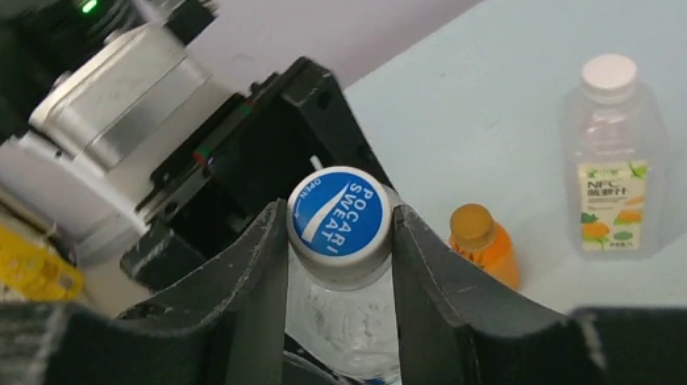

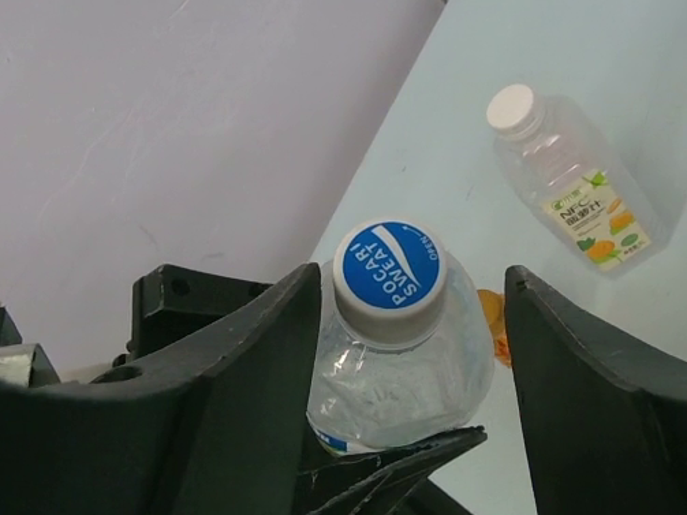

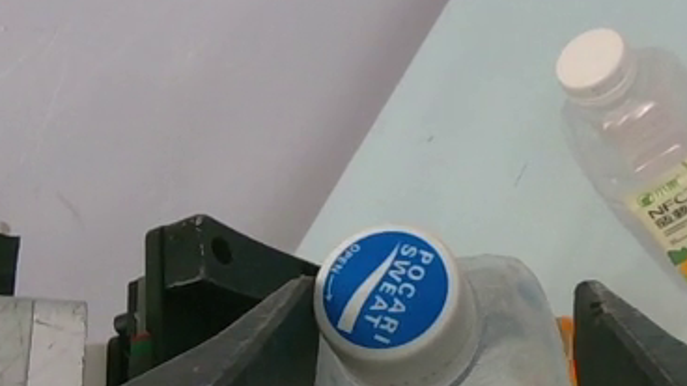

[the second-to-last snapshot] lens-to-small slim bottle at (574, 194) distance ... 0.408 meters
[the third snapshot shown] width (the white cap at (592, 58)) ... 0.039 meters
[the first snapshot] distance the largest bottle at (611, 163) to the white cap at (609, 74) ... 0.074 meters
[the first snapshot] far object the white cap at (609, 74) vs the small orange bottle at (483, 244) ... The small orange bottle
